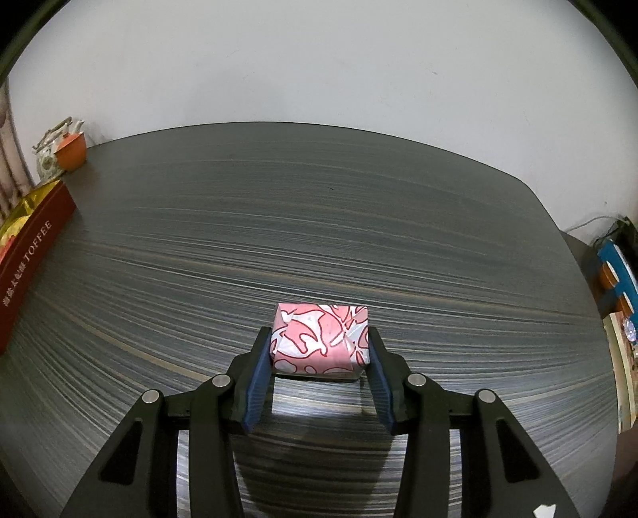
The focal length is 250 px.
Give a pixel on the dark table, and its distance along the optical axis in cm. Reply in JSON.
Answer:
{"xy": [319, 223], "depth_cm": 19.7}

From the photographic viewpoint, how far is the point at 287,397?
4.52 inches

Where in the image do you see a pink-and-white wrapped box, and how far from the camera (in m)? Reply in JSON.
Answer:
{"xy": [321, 341], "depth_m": 0.103}

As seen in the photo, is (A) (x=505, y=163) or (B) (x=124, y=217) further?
(A) (x=505, y=163)

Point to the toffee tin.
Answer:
(32, 255)

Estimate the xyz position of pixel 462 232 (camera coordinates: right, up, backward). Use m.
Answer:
(0.143, 0.037, -0.209)

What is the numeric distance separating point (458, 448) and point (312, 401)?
0.087m

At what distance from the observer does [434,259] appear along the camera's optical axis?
18.2 centimetres

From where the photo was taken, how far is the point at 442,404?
2.38 inches

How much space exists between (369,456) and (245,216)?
0.635ft

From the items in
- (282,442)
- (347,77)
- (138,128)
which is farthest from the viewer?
(138,128)

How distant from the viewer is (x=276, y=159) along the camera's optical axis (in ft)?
0.871

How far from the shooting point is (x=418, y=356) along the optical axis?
0.132m

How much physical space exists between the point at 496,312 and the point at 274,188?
0.739ft

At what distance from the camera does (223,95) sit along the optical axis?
313 millimetres

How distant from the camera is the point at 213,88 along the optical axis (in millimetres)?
302

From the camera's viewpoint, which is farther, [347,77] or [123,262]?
[347,77]

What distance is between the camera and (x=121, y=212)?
19.9 centimetres

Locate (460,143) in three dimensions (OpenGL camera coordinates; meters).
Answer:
(0.239, 0.209, -0.317)

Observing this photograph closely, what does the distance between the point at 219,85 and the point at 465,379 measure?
0.482 metres
